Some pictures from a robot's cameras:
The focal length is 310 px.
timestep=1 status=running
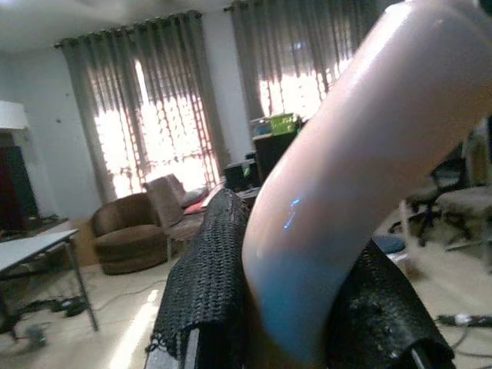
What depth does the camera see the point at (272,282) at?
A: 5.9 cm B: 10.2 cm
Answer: A
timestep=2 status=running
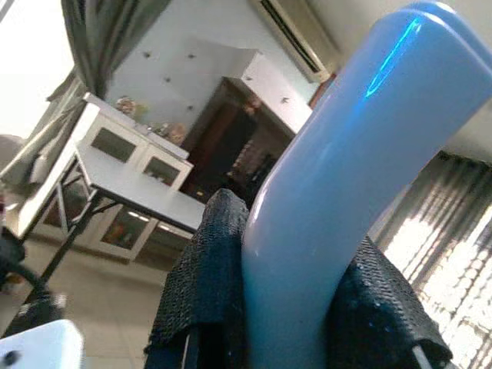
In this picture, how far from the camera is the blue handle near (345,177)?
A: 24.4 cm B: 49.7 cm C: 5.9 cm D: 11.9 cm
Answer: C
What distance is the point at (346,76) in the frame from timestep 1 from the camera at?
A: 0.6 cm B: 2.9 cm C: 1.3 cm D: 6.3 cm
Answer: D
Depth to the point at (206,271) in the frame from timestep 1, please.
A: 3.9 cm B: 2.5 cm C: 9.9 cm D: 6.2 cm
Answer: D
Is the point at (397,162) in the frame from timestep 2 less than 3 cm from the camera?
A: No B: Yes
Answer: A
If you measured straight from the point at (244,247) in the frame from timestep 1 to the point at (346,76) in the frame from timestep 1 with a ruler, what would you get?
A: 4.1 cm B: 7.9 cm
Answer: A
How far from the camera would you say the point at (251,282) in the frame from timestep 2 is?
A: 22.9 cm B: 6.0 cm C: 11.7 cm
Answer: B
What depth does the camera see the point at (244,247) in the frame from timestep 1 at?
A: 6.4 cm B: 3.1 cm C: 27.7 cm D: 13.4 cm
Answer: A
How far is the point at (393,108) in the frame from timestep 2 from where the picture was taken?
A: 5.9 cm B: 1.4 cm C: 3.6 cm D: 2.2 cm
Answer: A
